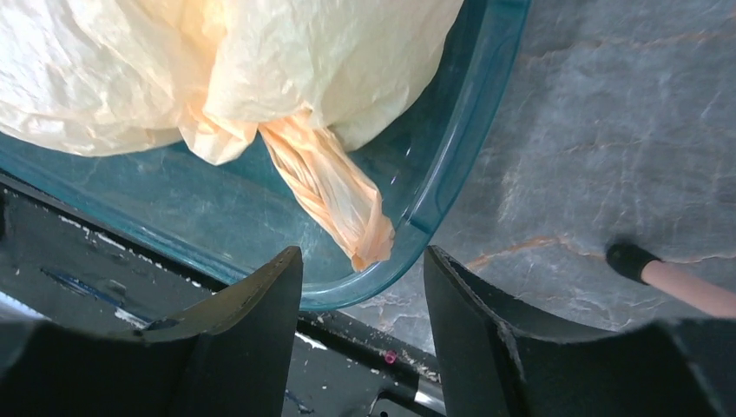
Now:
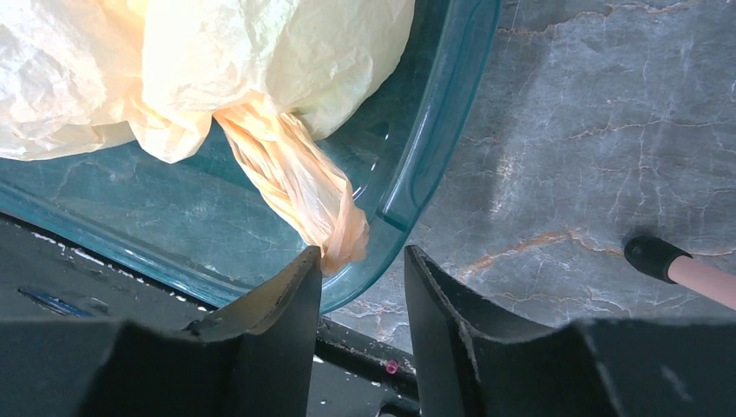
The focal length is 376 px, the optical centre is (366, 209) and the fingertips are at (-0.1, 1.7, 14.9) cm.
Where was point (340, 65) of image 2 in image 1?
[382, 91]
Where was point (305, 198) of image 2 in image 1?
[339, 204]
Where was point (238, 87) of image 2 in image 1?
[295, 105]
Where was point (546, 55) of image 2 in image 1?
[543, 78]
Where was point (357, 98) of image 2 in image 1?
[390, 118]
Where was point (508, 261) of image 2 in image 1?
[502, 260]
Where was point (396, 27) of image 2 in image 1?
[430, 62]
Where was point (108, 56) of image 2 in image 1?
[181, 72]
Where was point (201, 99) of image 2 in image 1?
[259, 113]
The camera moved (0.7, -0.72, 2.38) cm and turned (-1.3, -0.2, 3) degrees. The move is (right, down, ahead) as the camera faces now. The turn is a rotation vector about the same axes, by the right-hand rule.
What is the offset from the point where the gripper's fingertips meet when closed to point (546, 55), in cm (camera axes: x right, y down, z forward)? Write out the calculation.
In image 1: (543, 78)
Lens distortion: small
Corrected for the turn = (543, 78) rotated by (1.3, 0.2, -3) degrees = (539, 59)
Disparity in x = 539 − 546 = -7 px, too small to triangulate
Estimated depth ≈ 19.8 cm
Right of the camera ≈ 9.6 cm
Down from the camera ≈ -8.2 cm
From the fingertips = (right, down, depth) − fingertips = (9.6, -8.2, 19.8) − (-0.1, 1.7, 14.9) = (9.7, -9.9, 4.9) cm
Would the fingertips close on that exact spot? no
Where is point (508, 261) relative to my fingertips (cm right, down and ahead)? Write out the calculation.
In image 1: (502, 260)
Lens distortion: small, but the point shifts too little to triangulate reliably
Estimated depth ≈ 22.8 cm
Right of the camera = (x − centre x) × depth ÷ focal length = (508 − 366) × 22.8 ÷ 376 = 8.6 cm
Down from the camera = (y − centre y) × depth ÷ focal length = (261 − 209) × 22.8 ÷ 376 = 3.2 cm
From the fingertips = (right, down, depth) − fingertips = (8.6, 3.2, 22.8) − (-0.1, 1.7, 14.9) = (8.7, 1.5, 7.9) cm
Would the fingertips close on that exact spot? no
